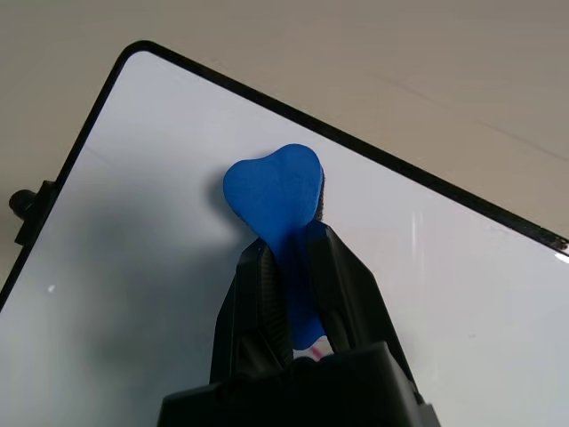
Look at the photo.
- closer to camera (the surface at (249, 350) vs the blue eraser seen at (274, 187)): The surface at (249, 350).
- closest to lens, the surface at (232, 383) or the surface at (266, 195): The surface at (232, 383).
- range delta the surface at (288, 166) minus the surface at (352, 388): 72 millimetres.
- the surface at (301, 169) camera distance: 128 millimetres.
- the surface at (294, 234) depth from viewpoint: 123 millimetres.
